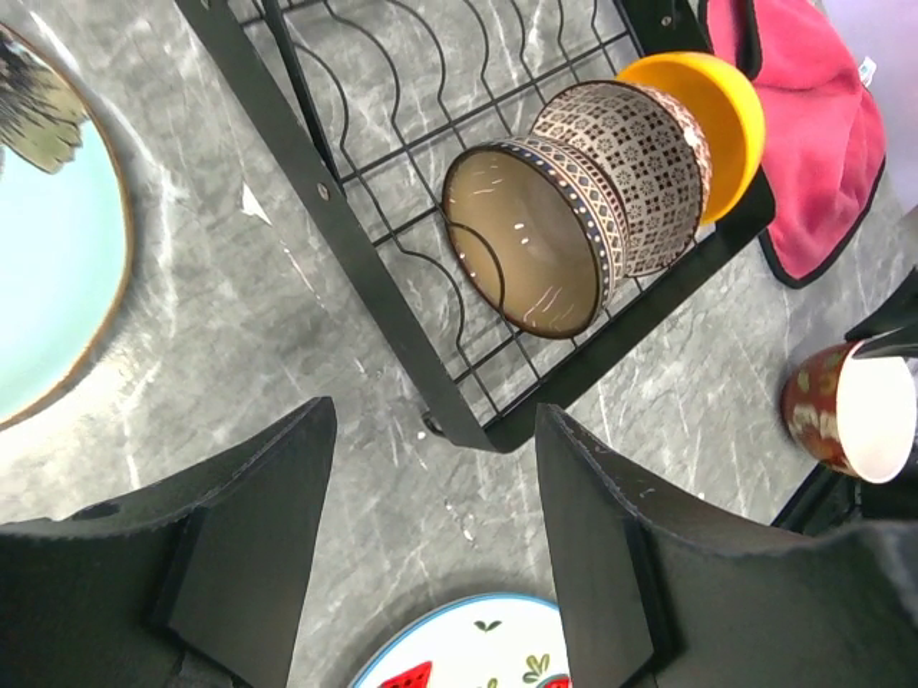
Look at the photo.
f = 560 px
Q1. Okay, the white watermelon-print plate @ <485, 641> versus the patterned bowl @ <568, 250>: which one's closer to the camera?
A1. the patterned bowl

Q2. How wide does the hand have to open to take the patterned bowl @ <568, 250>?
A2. approximately 10.5cm

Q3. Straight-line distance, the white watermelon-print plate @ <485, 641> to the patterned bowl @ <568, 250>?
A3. approximately 23.7cm

